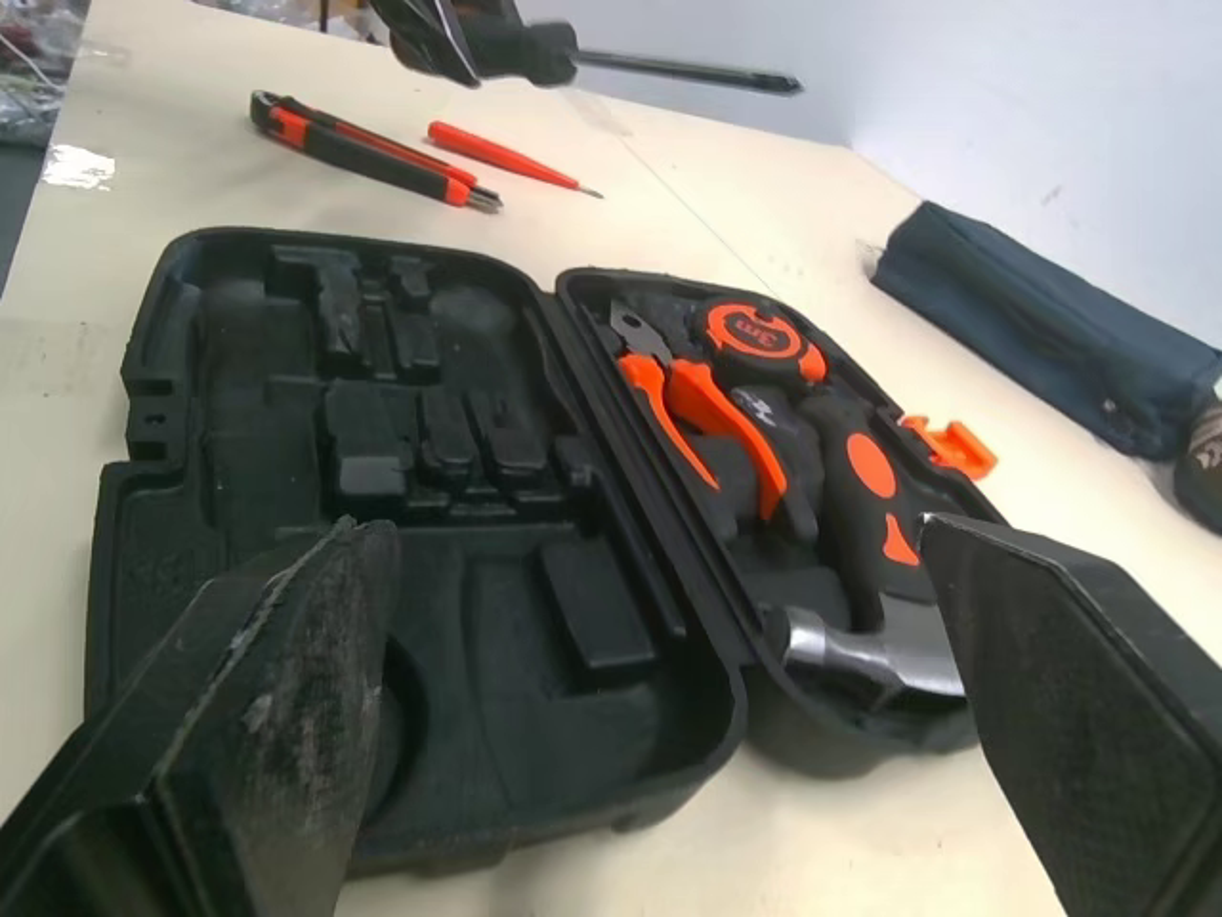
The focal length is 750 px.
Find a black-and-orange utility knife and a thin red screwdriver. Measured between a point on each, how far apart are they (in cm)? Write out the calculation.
Black-and-orange utility knife: pixel (365, 149), depth ≈ 42.8 cm
Thin red screwdriver: pixel (506, 157), depth ≈ 50.8 cm
Gap in the image plane ≈ 7.5 cm
Depth gap = 50.8 - 42.8 = 8.0 cm
Total distance = √(gap in the image plane² + depth gap²) = √(7.5² + 8.0²) = 11.0 cm
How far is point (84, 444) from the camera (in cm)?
22.5
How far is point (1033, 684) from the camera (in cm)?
7.3
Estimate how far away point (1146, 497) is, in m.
0.43
